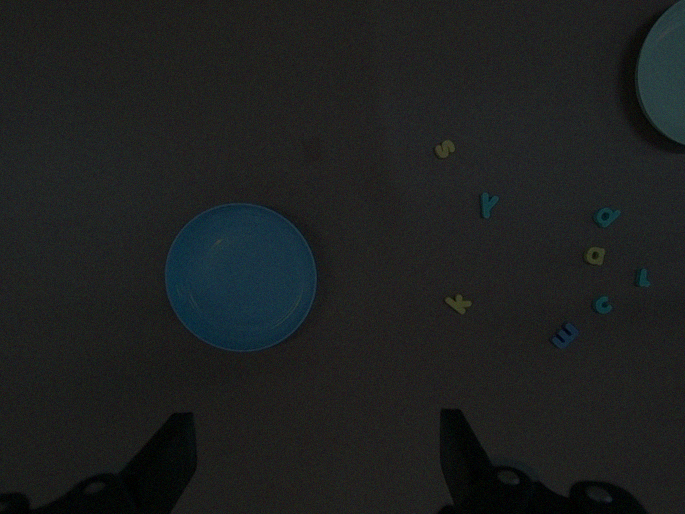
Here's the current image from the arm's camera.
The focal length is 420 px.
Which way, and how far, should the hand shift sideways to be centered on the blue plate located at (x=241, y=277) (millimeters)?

133 millimeters to the left

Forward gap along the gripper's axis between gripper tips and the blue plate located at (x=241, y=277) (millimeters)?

403 millimeters

